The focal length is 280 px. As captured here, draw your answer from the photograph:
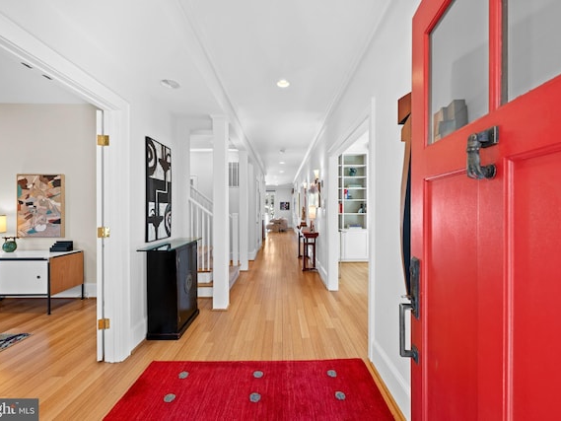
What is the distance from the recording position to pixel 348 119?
2997 millimetres

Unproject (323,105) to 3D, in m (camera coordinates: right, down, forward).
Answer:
(0.60, -1.44, 3.83)

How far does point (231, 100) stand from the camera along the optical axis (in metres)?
3.66

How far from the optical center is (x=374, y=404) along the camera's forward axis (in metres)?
1.81

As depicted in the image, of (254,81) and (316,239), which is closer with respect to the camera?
(254,81)

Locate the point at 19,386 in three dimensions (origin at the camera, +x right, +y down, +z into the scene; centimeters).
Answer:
(-189, 128, 206)

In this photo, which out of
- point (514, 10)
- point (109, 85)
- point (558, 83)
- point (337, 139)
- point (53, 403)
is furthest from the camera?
point (337, 139)

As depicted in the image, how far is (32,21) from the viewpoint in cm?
153

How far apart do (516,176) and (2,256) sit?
4.83m

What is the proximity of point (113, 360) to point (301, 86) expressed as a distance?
3.28 m

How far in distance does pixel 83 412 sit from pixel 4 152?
13.2 feet

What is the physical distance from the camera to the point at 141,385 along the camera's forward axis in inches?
80.5

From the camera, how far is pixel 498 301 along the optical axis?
61cm

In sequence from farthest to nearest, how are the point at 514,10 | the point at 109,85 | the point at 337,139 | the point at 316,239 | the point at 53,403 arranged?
the point at 316,239
the point at 337,139
the point at 109,85
the point at 53,403
the point at 514,10

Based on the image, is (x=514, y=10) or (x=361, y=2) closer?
(x=514, y=10)

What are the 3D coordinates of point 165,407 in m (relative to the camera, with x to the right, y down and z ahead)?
(-0.74, 1.27, 1.82)

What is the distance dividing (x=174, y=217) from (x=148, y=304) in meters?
1.16

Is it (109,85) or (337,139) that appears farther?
(337,139)

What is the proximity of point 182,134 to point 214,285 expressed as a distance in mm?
2029

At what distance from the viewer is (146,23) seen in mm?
1820

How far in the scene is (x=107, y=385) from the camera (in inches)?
81.7

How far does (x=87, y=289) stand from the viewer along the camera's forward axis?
13.4 ft

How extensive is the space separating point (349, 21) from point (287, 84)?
118 cm
